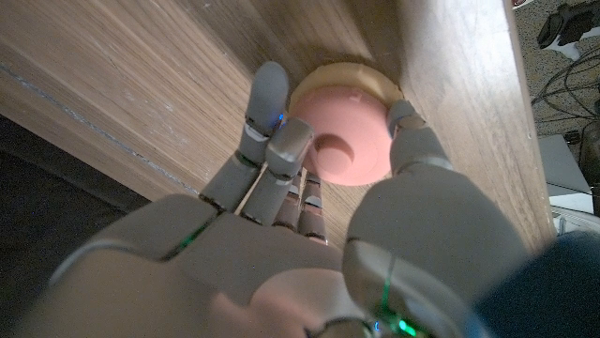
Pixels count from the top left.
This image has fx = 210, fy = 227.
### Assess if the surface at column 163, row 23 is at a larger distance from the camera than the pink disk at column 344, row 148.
yes

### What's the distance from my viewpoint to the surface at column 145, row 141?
32.1 cm

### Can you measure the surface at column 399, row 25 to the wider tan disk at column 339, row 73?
3.9 cm

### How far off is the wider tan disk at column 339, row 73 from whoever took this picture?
13.0 cm

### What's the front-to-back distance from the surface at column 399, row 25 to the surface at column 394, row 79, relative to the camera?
2.2 cm

